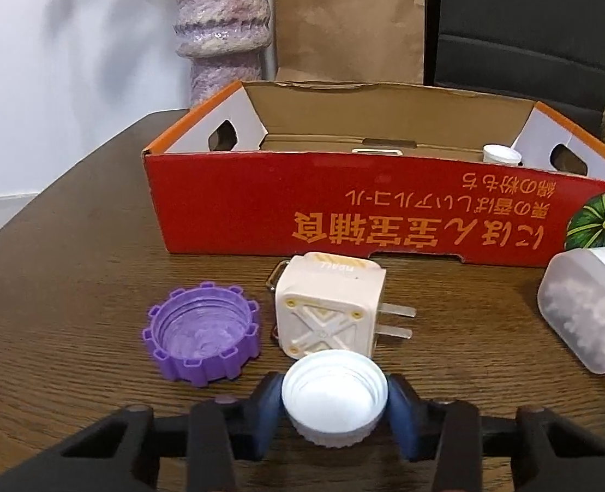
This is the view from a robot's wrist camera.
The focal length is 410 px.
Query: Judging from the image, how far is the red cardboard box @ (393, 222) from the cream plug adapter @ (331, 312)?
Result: I get 0.091 m.
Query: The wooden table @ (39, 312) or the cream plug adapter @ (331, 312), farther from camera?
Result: The wooden table, I'd say.
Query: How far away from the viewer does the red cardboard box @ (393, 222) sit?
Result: It's 0.231 m away.
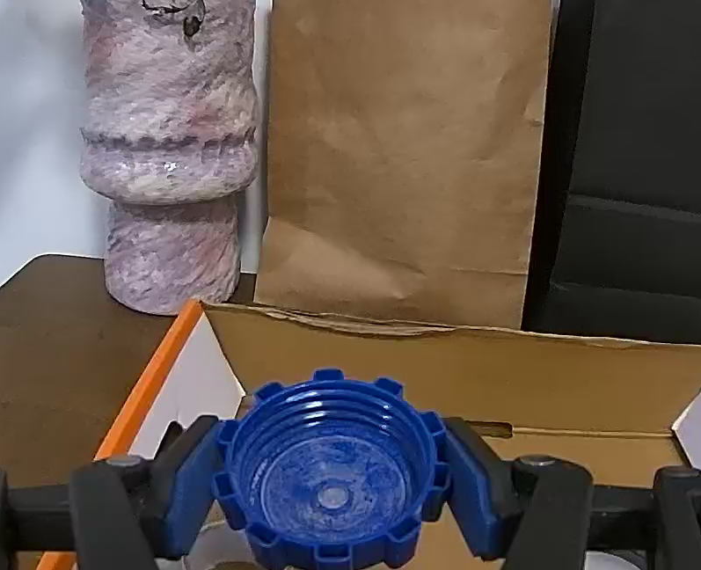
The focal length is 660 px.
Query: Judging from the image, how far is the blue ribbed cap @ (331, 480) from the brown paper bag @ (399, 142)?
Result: I get 0.352 m.
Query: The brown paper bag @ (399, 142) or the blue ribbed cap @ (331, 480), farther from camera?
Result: The brown paper bag, I'd say.
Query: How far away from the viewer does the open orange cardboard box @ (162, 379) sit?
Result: It's 0.297 m away.
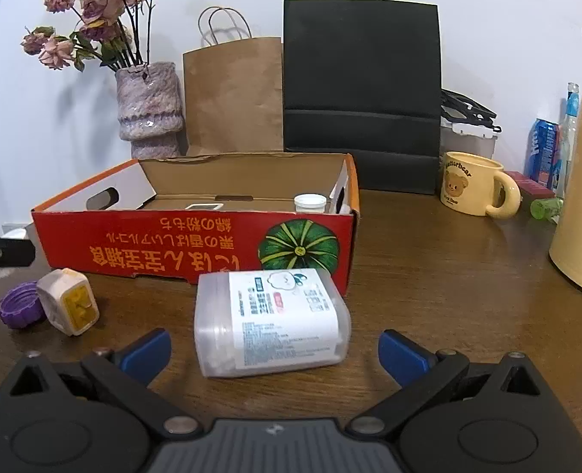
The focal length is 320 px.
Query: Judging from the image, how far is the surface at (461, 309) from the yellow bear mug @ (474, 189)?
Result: I get 0.248 m.
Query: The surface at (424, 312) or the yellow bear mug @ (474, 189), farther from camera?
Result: The yellow bear mug @ (474, 189), I'd say.
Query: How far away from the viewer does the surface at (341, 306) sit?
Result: It's 0.171 m away.
